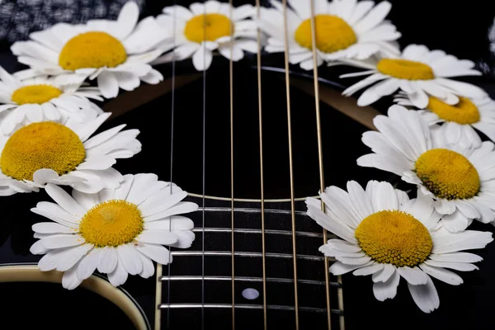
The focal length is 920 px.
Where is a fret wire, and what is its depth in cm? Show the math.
Pixel: (249, 307)
Opposite edges: (162, 305), (341, 312)
Span in the image = √((341 - 162)² + (312 - 305)²) = 179 px
Physical span ≈ 5.4 cm
Distance from the camera = focal length × physical span / span in the image = 920 × 5.4 / 179 = 27.8 cm
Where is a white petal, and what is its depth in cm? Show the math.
Pixel: (459, 241)
Opposite edges: (433, 243), (492, 238)
Span in the image = √((492 - 433)² + (243 - 238)²) = 59 px
Physical span ≈ 1.9 cm
Distance from the camera = focal length × physical span / span in the image = 920 × 1.9 / 59 = 29.6 cm
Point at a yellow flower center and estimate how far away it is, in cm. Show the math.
Pixel: (394, 238)
Opposite edges: (355, 228), (431, 248)
Span in the image = √((431 - 355)² + (248 - 228)²) = 79 px
Physical span ≈ 2.4 cm
Distance from the camera = focal length × physical span / span in the image = 920 × 2.4 / 79 = 27.9 cm
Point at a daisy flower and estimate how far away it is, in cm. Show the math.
Pixel: (393, 240)
Opposite edges: (306, 204), (473, 270)
Span in the image = √((473 - 306)² + (270 - 204)²) = 180 px
Physical span ≈ 5.6 cm
Distance from the camera = focal length × physical span / span in the image = 920 × 5.6 / 180 = 28.6 cm
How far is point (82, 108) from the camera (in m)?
0.343
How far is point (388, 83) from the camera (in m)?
0.364
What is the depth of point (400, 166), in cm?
31.3
